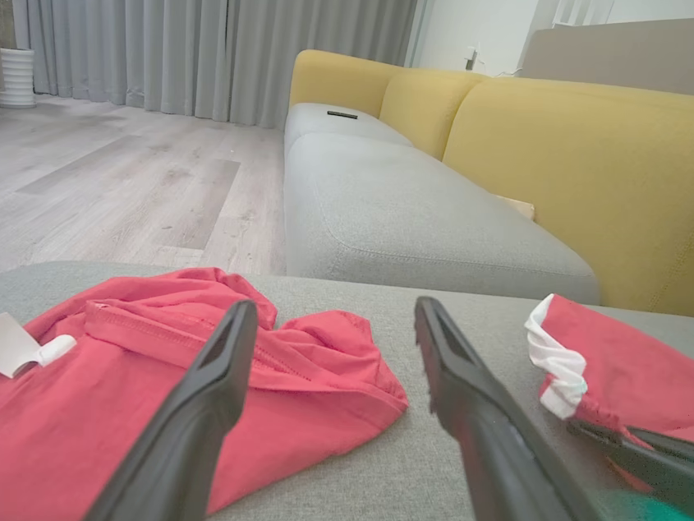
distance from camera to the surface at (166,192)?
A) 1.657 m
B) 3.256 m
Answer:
A
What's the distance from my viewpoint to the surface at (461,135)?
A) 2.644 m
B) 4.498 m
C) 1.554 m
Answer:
C
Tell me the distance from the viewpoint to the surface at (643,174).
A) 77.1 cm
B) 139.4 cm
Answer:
A
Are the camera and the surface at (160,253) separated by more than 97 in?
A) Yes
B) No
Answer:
B
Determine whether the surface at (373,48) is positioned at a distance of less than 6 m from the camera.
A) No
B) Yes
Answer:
B
